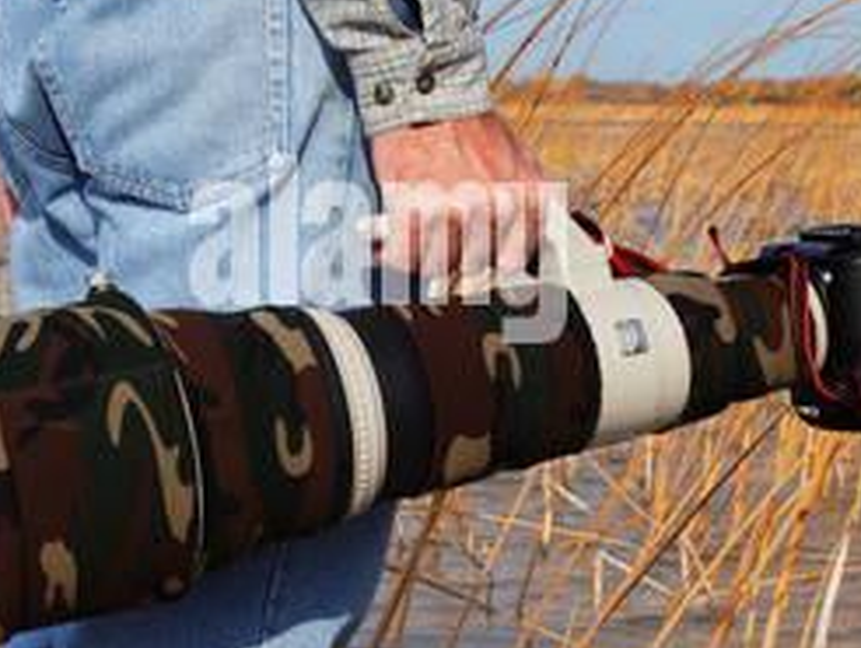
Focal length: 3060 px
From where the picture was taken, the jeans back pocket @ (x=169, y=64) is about 199 cm away.
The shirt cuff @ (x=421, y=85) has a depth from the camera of 198 cm.
